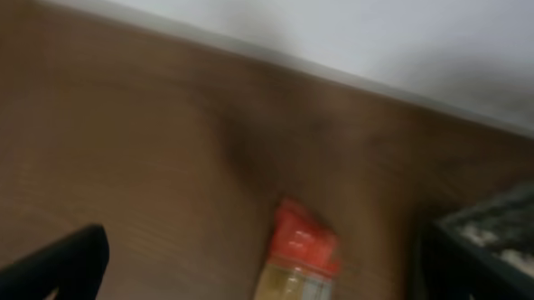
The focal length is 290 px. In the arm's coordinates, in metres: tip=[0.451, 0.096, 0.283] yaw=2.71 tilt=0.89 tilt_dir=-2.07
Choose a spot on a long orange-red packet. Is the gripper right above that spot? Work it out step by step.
Long orange-red packet: at (302, 265)
Where the gripper would land: (223, 264)
Offset right in the image ≈ 0.087 m
Offset up in the image ≈ -0.001 m
Image right, in the arm's axes = (cos(yaw), sin(yaw)) = (cos(2.71), sin(2.71)) = (-0.908, 0.418)
Image up, in the arm's axes = (-sin(yaw), cos(yaw)) = (-0.418, -0.908)
Move = offset right × image right + offset up × image up = 0.087 × (-0.908, 0.418) + (-0.001) × (-0.418, -0.908) = (-0.079, 0.037) m
Goal = tip + move = (0.451, 0.096) + (-0.079, 0.037) = (0.372, 0.133) m
Length of the move = √((-0.079)² + 0.037²) = 0.087 m
Lined up (within 0.02 m)? 0.087 ≥ 0.02, so no
